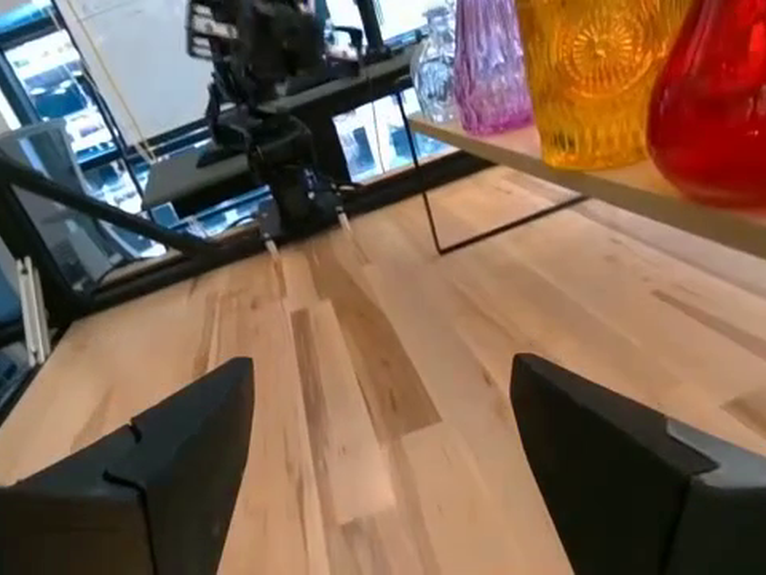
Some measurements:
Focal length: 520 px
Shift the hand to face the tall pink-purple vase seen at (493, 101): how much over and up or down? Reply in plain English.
Roughly 88mm right and 52mm up.
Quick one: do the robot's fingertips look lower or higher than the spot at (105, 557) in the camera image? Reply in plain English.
The robot's fingertips are higher in the camera image.
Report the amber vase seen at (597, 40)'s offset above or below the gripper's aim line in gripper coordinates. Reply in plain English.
You'd move 77mm up.
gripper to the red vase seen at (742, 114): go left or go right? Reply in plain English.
I'd say right.
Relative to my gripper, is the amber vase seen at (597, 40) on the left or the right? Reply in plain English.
The answer is right.
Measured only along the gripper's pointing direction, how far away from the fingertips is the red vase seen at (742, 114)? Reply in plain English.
61mm more.
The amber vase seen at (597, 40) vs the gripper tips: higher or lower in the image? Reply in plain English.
The amber vase seen at (597, 40) is higher in the image.
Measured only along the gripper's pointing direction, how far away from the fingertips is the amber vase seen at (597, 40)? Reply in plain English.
Around 131mm forward.
